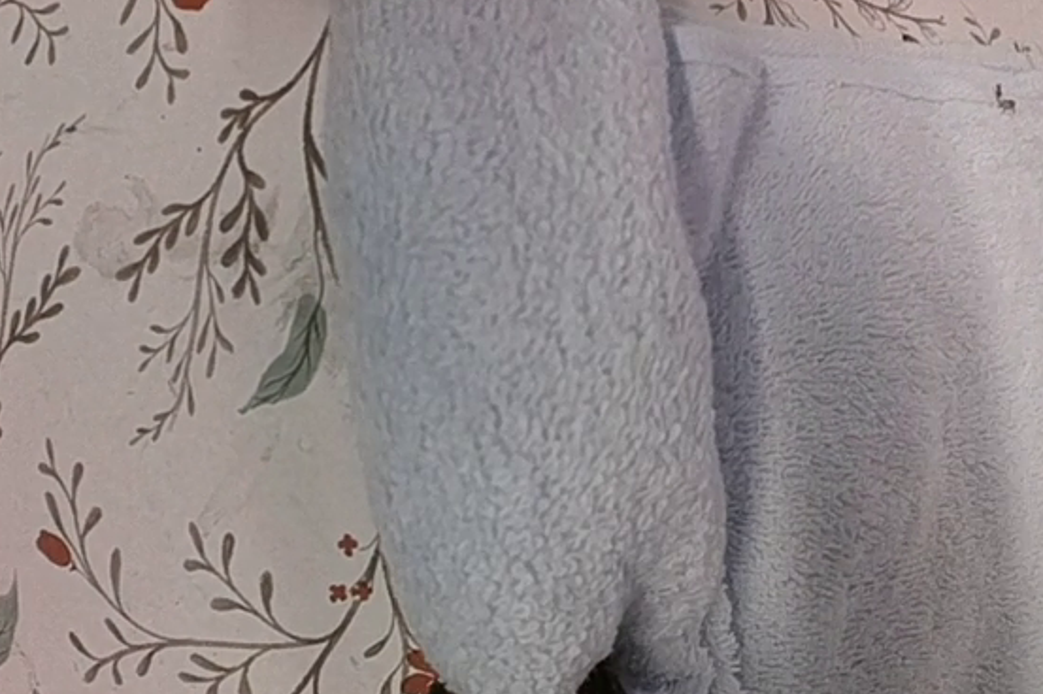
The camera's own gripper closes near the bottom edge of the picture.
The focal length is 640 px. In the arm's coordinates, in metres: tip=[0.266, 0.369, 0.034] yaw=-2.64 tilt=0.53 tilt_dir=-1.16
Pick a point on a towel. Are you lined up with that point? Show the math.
Towel: pixel (734, 317)
Going straight down, the gripper lands at: (519, 614)
Gap right in the image ≈ 0.039 m
Gap up in the image ≈ 0.056 m
Image right, in the arm's axes = (cos(yaw), sin(yaw)) = (cos(-2.64), sin(-2.64)) = (-0.877, -0.481)
Image up, in the arm's axes = (-sin(yaw), cos(yaw)) = (0.481, -0.877)
Move = gap right × image right + gap up × image up = 0.039 × (-0.877, -0.481) + 0.056 × (0.481, -0.877) = (-0.007, -0.068) m
Target = tip + move = (0.266, 0.369) + (-0.007, -0.068) = (0.259, 0.301) m
Length of the move = √((-0.007)² + (-0.068)²) = 0.068 m
Lined up (within 0.02 m)? 0.068 ≥ 0.02, so no
